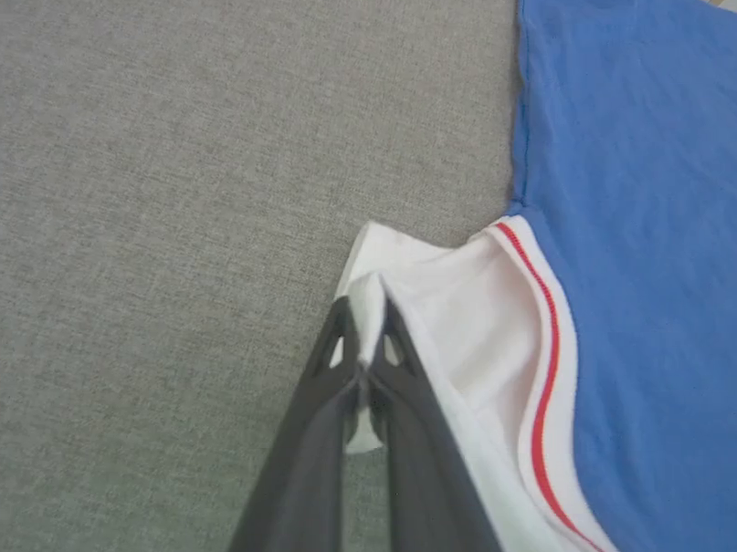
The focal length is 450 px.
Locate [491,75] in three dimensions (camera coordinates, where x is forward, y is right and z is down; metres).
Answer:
(0.217, 0.060, -0.098)

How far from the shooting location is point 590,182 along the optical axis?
0.659 ft

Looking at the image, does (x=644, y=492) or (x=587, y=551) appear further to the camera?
(x=644, y=492)

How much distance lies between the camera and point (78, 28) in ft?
0.56

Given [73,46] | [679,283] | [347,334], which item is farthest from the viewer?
[679,283]

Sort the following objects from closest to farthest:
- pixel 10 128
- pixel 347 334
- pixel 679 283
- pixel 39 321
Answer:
1. pixel 347 334
2. pixel 39 321
3. pixel 10 128
4. pixel 679 283

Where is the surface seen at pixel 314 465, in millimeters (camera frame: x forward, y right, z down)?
(64, -8, 28)

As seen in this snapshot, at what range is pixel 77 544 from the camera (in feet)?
0.37

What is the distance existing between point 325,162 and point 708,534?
0.628 feet

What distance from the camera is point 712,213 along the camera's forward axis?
0.21 metres

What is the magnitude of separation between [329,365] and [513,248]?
0.340ft

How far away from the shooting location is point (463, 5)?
0.24 meters

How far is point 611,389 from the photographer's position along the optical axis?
0.535 feet

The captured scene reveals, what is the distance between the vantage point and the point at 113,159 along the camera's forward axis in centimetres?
15.1

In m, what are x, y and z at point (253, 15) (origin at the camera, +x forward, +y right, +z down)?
(0.197, -0.052, -0.119)

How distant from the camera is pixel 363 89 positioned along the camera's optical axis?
0.19 meters

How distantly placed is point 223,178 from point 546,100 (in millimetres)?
159

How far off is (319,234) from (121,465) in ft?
0.31

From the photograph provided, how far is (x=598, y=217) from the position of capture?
0.634 ft

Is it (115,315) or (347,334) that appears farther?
(115,315)

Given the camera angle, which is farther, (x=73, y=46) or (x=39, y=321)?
(x=73, y=46)

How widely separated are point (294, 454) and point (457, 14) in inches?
9.58

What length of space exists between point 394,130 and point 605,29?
0.580ft
